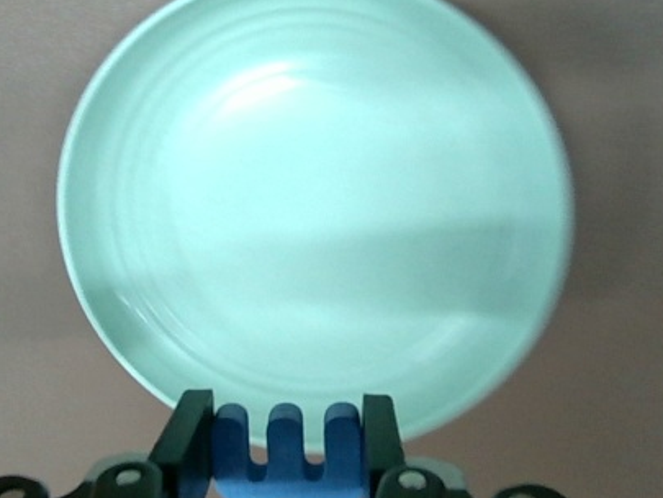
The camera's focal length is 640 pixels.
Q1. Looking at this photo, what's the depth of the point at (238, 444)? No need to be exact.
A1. Roughly 6 inches

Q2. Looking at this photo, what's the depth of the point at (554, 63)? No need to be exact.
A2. Roughly 10 inches

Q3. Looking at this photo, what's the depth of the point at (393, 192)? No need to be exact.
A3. Roughly 10 inches

